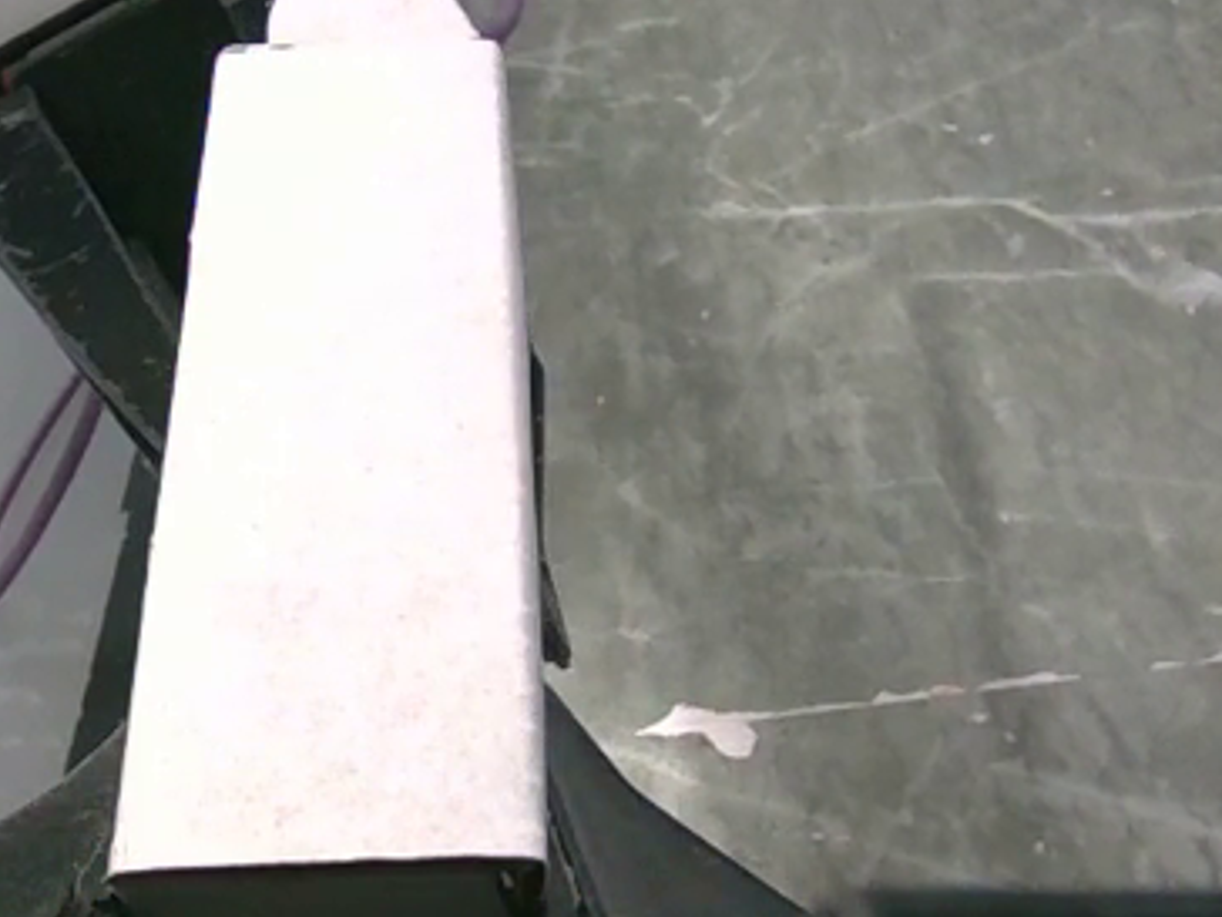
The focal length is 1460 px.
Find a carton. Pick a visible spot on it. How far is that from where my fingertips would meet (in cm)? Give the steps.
Where the fingertips would meet: pixel (369, 704), depth: about 14.9 cm
Carton: pixel (337, 495), depth: about 9.9 cm
Forward = object depth - fingertip depth = 9.9 - 14.9 = -5.0 cm
Right of the fingertips: about 0.0 cm
Down from the fingertips: about -2.0 cm
Distance = sqrt(forward^2 + right^2 + down^2) = sqrt((-5.0)^2 + 0.0^2 + (-2.0)^2) = 5.4 cm
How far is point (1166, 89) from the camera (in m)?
0.44
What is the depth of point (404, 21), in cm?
13.4
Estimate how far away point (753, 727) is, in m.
0.40
